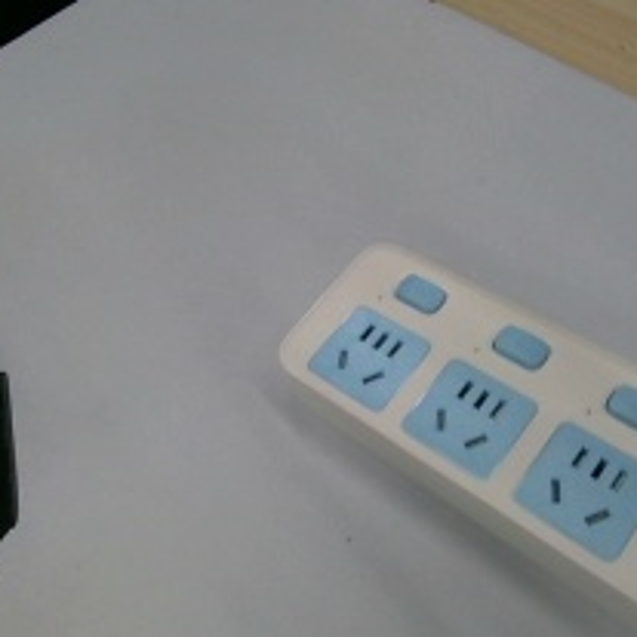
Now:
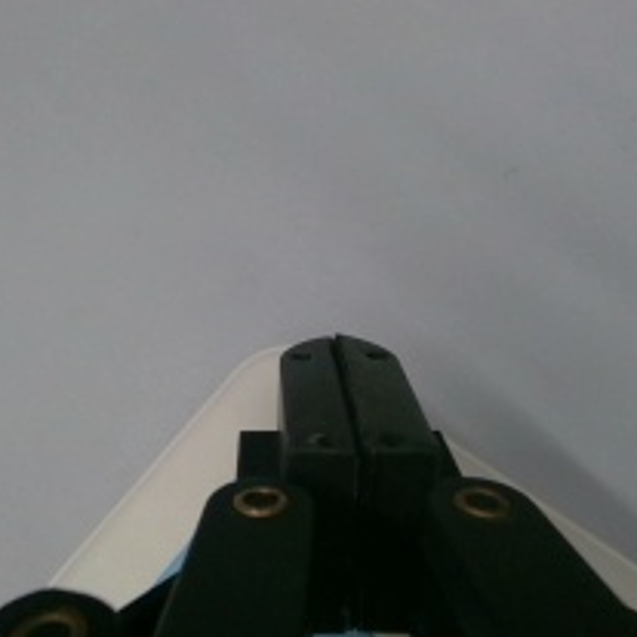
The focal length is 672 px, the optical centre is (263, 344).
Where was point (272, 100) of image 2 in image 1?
[355, 148]
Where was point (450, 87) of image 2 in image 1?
[450, 141]
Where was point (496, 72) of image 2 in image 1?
[474, 133]
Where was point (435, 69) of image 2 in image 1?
[442, 132]
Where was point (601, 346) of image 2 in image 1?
[525, 255]
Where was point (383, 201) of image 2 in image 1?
[418, 196]
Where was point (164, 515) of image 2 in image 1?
[335, 309]
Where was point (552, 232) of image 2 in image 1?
[502, 207]
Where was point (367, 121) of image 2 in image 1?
[408, 158]
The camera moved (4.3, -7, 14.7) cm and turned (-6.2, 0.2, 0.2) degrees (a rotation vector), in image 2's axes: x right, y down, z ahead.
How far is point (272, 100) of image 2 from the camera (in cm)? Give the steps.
Same point in image 1: (355, 148)
Lens distortion: small
With the camera's turn undone = (355, 148) rotated by (6.2, -0.2, -0.2) degrees = (355, 66)
Parallax in x = 355 - 272 = 83 px
Pixels from centre = 355 - 263 = 92 px
Depth = (focal length * move right - pixels from centre * move ahead) / parallax = (672 * 4.3 - 92 * 14.7) / 83 = (2889.6 - 1352.4) / 83 = 1537.2 / 83 = 18.5 cm
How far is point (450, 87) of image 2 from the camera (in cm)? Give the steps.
Same point in image 1: (450, 141)
Lens distortion: small
With the camera's turn undone = (450, 141) rotated by (6.2, -0.2, -0.2) degrees = (454, 58)
Parallax in y = 58 - 87 = -29 px
Pixels from centre = 58 - 344 = -286 px
Depth = (focal length * move down - pixels from centre * move ahead) / parallax = (672 * (-7) - (-286) * 14.7) / (-29) = (-4704 - (-4204.2)) / (-29) = -499.8 / (-29) = 17.2 cm
